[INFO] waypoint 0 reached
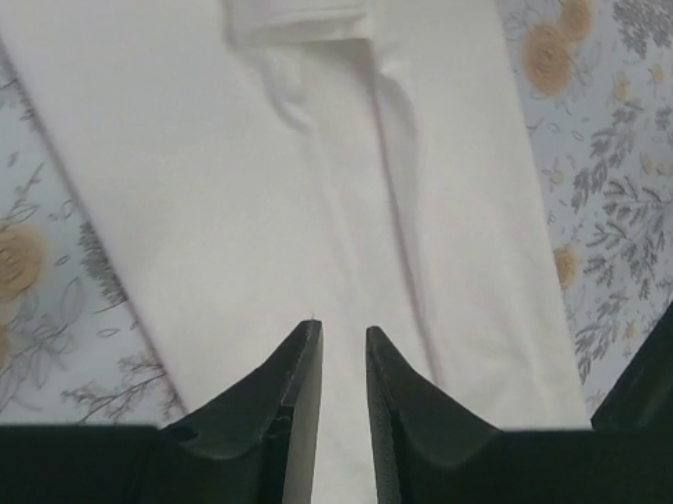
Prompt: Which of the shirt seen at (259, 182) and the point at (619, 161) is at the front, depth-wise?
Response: The shirt seen at (259, 182), it seems.

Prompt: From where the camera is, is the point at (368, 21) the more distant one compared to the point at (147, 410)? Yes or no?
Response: yes

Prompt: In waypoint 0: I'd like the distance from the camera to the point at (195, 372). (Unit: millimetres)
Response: Estimated at 262 millimetres.

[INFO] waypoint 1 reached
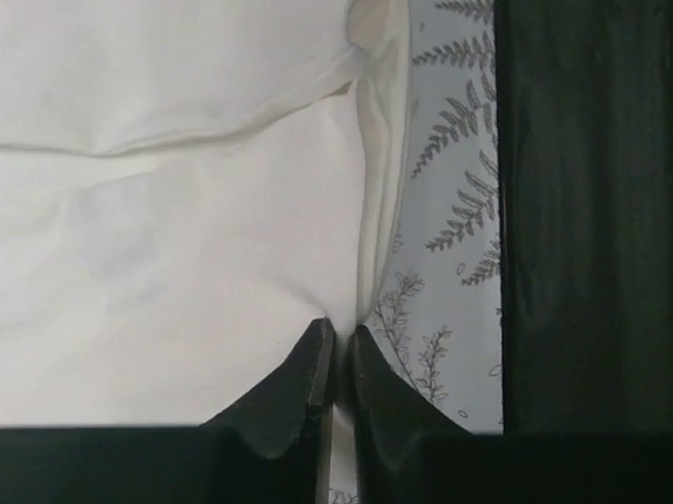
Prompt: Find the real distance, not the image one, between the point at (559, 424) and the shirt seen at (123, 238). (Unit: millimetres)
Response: About 189 millimetres.

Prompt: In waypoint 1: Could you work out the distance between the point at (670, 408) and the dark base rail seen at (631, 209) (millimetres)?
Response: Looks like 81 millimetres.

